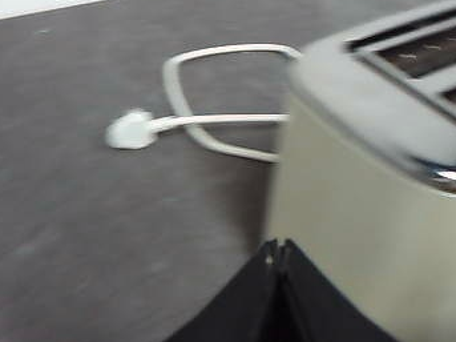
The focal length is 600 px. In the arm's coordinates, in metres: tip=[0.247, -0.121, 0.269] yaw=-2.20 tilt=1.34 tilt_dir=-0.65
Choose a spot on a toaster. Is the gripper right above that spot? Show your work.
Toaster: at (455, 178)
Spot straight below the gripper: below the image
Offset right in the image ≈ 0.087 m
Offset up in the image ≈ 0.136 m
Image right, in the arm's axes = (cos(yaw), sin(yaw)) = (cos(-2.20), sin(-2.20)) = (-0.589, -0.808)
Image up, in the arm's axes = (-sin(yaw), cos(yaw)) = (0.808, -0.589)
Move = offset right × image right + offset up × image up = 0.087 × (-0.589, -0.808) + 0.136 × (0.808, -0.589) = (0.059, -0.150) m
Target = tip + move = (0.247, -0.121) + (0.059, -0.150) = (0.306, -0.271) m
Distance to move = √(0.059² + (-0.150)²) = 0.161 m
Lined up (within 0.02 m)? 0.161 ≥ 0.02, so no
